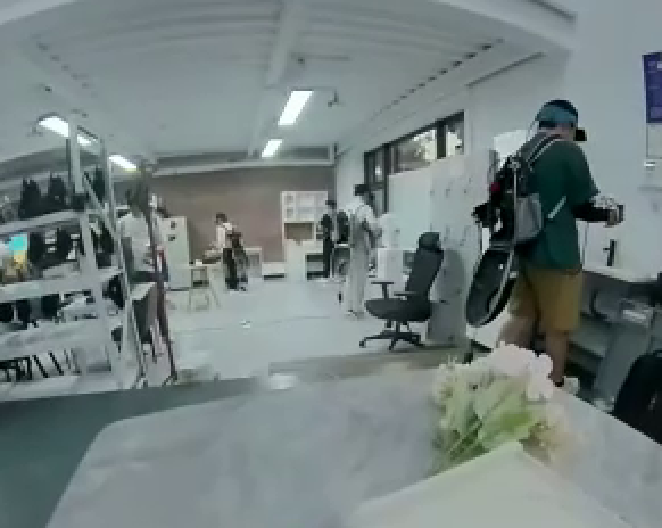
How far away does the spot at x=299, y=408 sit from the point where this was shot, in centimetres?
38.3
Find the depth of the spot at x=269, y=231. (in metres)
5.904
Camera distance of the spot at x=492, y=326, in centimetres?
270.4
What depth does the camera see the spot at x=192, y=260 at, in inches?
223.4
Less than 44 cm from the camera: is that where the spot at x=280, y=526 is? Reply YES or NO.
YES
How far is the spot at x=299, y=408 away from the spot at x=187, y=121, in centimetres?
513.6
